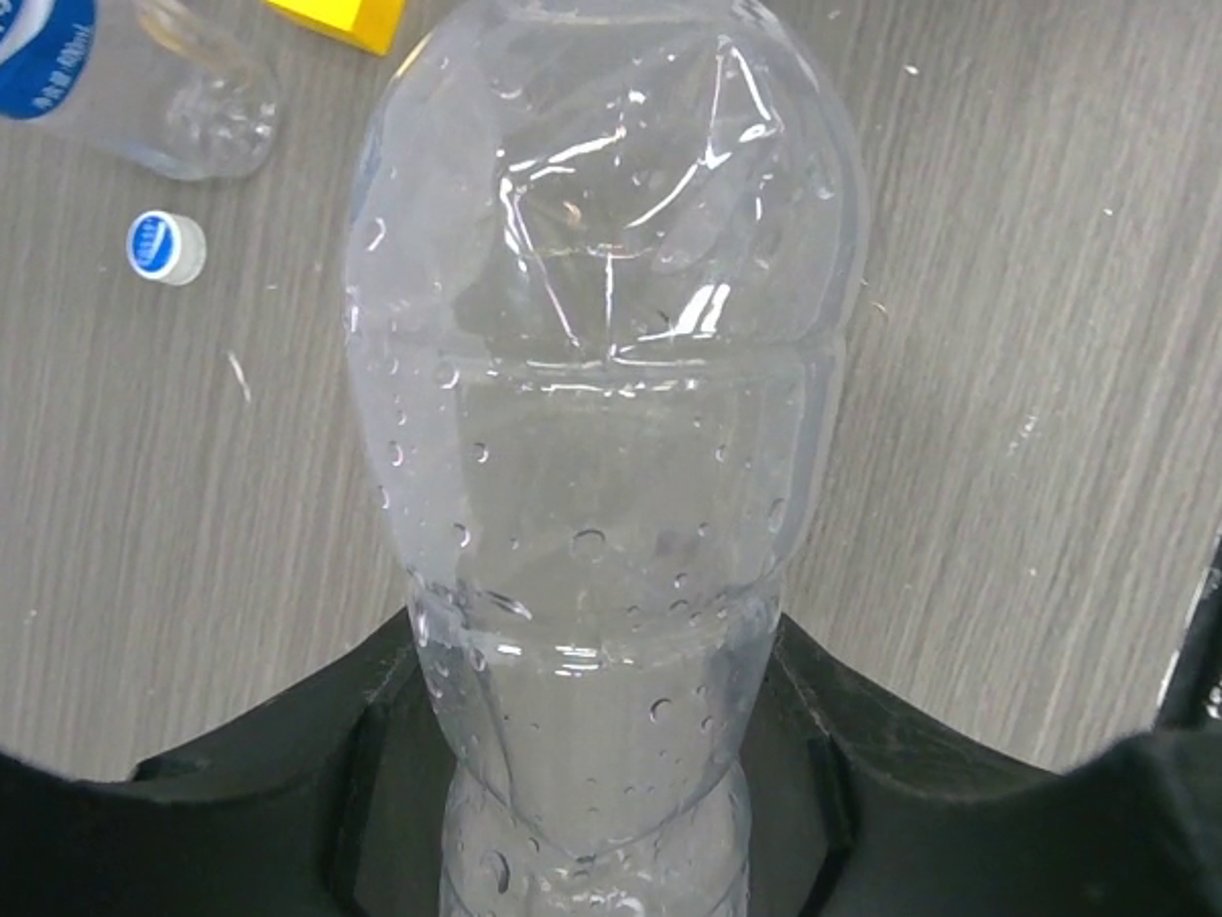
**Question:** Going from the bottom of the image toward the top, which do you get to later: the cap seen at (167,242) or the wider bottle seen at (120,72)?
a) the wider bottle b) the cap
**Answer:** a

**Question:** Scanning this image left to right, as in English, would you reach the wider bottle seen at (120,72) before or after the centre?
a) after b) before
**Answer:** b

